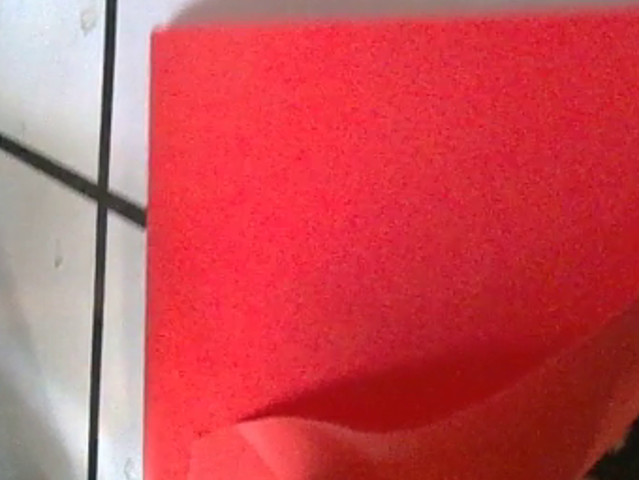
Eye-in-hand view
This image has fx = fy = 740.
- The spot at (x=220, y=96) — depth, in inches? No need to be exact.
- 4in.
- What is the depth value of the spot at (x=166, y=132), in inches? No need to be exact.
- 4in.
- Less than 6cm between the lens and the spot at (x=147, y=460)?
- Nope.
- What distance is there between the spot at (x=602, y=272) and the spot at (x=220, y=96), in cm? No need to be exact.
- 6cm.
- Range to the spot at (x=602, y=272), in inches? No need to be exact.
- 3in.
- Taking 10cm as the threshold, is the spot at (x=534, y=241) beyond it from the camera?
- Nope.
